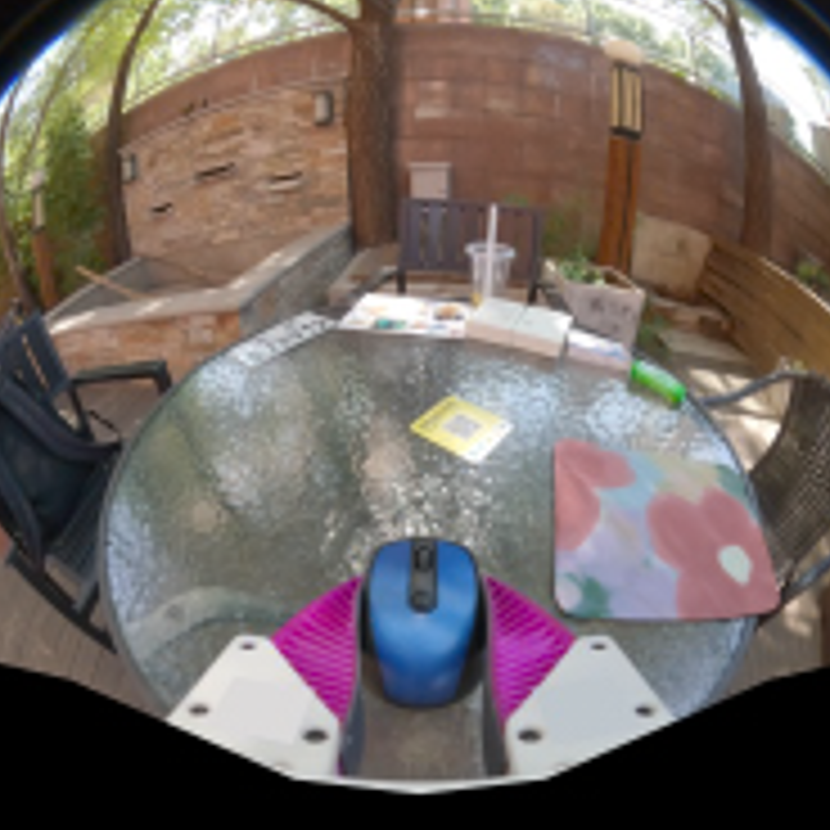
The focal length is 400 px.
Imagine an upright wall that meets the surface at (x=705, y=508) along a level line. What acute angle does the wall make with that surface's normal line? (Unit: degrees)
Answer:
0°
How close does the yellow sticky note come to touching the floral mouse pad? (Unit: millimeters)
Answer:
54 millimetres
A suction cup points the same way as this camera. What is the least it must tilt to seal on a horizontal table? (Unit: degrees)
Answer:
53°
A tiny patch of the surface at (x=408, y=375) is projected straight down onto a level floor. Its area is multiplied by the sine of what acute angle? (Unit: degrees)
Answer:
90°
